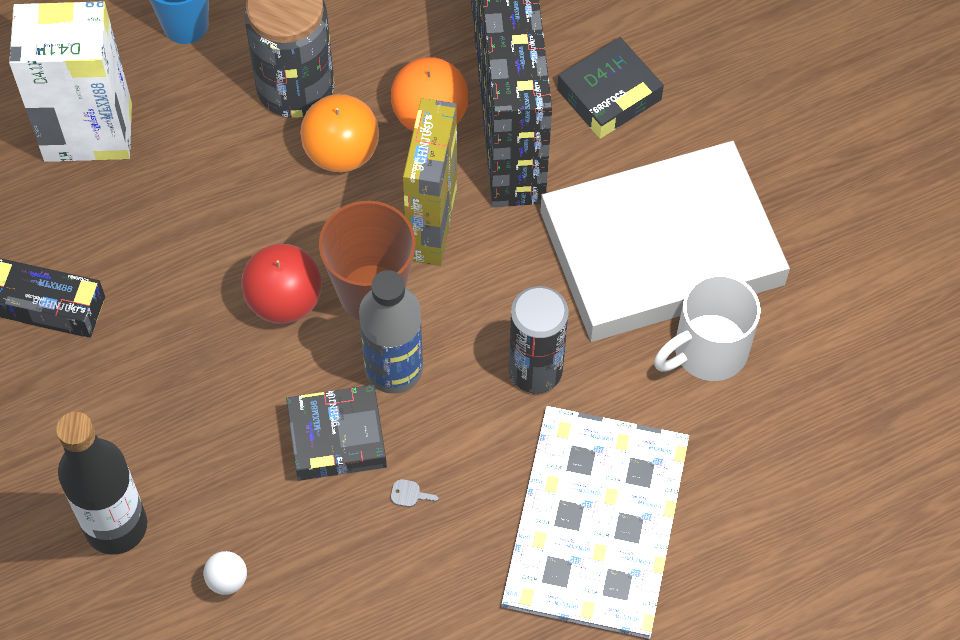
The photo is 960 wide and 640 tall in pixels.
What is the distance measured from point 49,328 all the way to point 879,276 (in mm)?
826

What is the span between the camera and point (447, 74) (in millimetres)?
2108

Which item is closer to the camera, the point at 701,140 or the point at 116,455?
the point at 116,455

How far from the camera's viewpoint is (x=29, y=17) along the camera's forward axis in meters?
1.997

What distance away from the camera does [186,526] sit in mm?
1967

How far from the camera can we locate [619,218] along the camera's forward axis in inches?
81.60

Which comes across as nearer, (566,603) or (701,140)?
(566,603)

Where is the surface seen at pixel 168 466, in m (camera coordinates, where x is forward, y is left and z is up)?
(1.993, 0.298, -0.140)

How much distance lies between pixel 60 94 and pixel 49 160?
5.04 inches

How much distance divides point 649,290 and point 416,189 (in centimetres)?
25.6

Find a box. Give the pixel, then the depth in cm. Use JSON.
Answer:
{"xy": [660, 237], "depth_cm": 206.4}

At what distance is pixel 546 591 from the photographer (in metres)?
1.929

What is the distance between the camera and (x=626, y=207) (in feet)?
6.818

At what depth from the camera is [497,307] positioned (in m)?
2.070

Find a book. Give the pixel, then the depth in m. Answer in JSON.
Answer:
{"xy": [596, 522], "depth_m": 1.959}

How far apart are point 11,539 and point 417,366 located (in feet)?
1.362

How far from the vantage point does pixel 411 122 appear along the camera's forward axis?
2.114 metres

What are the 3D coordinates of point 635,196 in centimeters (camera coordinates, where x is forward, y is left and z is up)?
(208.4, -15.5, 12.3)
